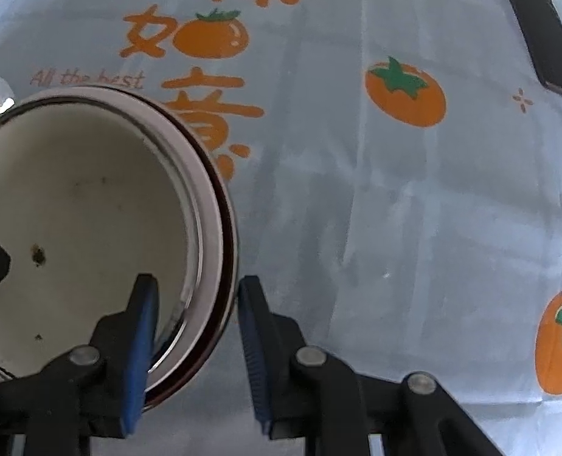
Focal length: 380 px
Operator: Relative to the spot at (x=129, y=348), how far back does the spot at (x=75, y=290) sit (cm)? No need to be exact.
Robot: Approximately 7 centimetres
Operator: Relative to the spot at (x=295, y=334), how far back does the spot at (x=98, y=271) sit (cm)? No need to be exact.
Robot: Approximately 5 centimetres
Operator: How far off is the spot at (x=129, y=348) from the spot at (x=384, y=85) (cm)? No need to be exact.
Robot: Approximately 24 centimetres
